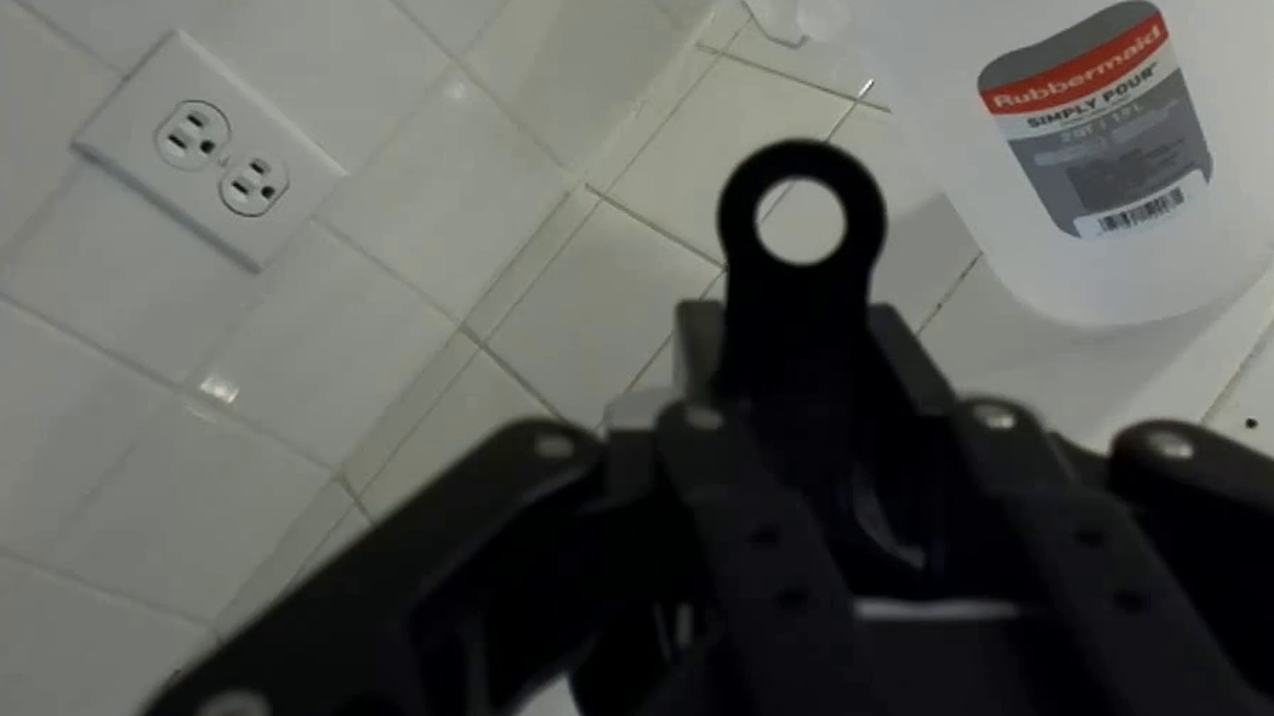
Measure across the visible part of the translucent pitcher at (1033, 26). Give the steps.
Actual span ≈ 12.1 cm
Edge pixels: (852, 43), (1259, 6)
Span in pixels = √((1259 - 852)² + (43 - 6)²) = 409 px
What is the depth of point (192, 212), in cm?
50.8
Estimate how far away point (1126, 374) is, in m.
0.39
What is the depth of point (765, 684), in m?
0.07
